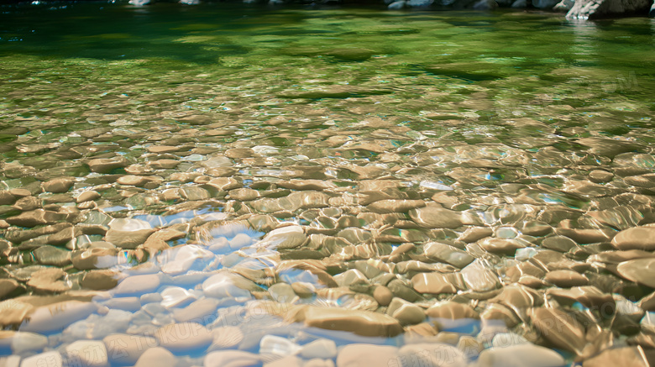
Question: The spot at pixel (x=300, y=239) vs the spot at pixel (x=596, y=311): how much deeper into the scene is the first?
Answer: 19.8 centimetres

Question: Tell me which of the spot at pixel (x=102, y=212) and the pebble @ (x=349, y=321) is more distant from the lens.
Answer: The spot at pixel (x=102, y=212)

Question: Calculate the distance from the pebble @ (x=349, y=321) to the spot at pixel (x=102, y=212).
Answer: 55.5 centimetres

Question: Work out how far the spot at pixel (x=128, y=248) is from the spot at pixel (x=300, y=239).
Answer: 28.4 centimetres

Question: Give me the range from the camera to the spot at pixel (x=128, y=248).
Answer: 110.7 centimetres

